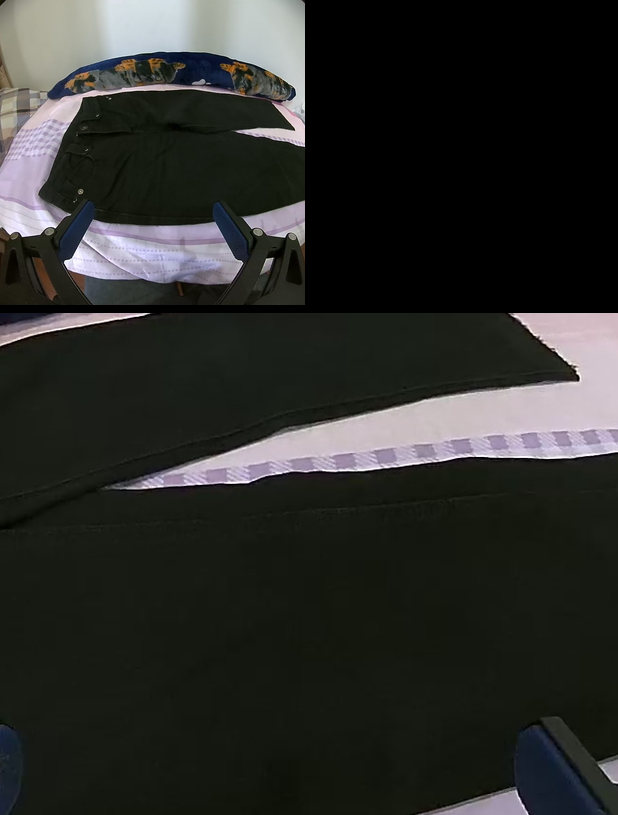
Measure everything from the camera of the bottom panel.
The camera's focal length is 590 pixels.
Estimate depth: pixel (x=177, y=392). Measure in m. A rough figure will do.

Around 0.36 meters

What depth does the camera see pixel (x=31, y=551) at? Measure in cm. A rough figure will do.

Around 26 centimeters

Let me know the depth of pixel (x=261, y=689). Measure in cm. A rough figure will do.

Around 21 centimeters

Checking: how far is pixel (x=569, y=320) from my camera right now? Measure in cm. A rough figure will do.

Around 46 centimeters

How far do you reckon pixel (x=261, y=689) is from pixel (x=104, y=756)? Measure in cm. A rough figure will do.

Around 6 centimeters

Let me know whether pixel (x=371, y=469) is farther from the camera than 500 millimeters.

No

